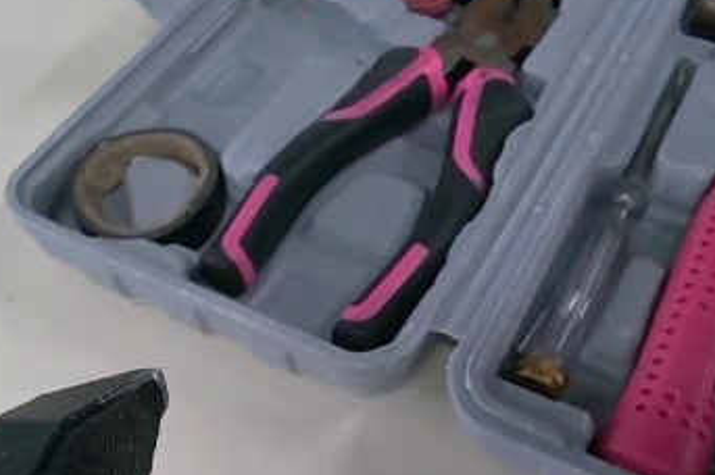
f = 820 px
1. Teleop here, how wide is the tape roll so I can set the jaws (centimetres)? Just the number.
4.3
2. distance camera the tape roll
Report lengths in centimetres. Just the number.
23.1
